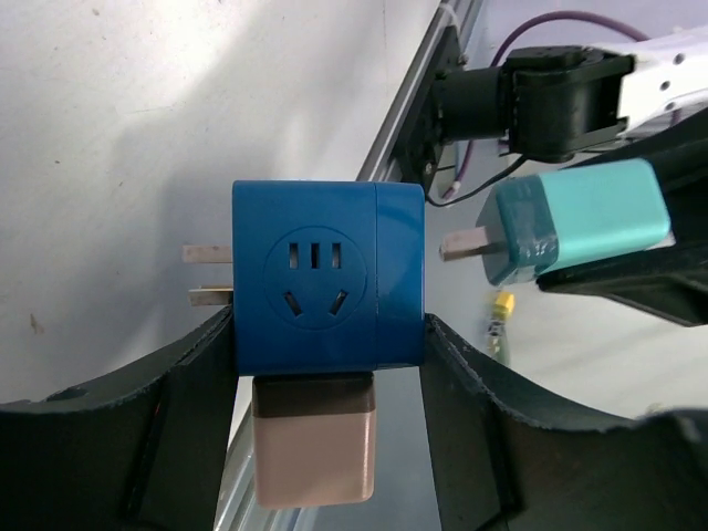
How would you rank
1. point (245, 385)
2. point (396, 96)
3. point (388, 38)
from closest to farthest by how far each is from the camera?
1. point (245, 385)
2. point (388, 38)
3. point (396, 96)

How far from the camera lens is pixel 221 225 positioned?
190mm

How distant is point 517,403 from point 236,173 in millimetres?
160

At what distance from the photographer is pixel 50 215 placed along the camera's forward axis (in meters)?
0.13

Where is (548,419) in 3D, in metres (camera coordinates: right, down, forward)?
(0.029, 0.022, 0.063)

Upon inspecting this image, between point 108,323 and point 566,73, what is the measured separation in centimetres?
33.2

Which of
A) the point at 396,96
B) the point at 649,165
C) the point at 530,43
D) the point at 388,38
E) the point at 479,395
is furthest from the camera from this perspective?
the point at 530,43

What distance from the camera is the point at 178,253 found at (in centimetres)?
17.0

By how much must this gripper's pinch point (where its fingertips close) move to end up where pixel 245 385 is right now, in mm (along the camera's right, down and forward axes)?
(-47, 40, 63)

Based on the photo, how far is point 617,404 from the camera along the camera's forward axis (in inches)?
33.16

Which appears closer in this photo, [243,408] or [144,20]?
[144,20]

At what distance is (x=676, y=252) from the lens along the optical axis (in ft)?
0.42

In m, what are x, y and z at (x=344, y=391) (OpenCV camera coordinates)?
(-0.003, 0.040, 0.141)

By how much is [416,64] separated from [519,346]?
2.374 feet

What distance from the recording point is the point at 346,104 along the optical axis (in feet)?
0.92

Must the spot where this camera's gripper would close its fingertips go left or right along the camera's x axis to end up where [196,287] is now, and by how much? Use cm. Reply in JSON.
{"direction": "left", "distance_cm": 5.9}

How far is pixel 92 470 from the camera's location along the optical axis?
6.1 cm

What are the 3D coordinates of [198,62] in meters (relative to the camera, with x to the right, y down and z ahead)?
(-0.062, -0.083, 0.172)

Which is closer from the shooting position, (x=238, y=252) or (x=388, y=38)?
(x=238, y=252)

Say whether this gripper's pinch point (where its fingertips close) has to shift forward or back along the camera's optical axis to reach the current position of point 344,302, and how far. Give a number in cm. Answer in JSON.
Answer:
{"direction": "back", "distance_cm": 2.0}

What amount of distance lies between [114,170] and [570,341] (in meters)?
0.96

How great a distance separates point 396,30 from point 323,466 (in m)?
0.32

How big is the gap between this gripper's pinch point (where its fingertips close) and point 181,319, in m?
0.07

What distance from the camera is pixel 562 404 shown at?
75mm

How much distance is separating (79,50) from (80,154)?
32 millimetres

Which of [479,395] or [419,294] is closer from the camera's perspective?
[479,395]

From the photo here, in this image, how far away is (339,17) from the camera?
0.26 meters
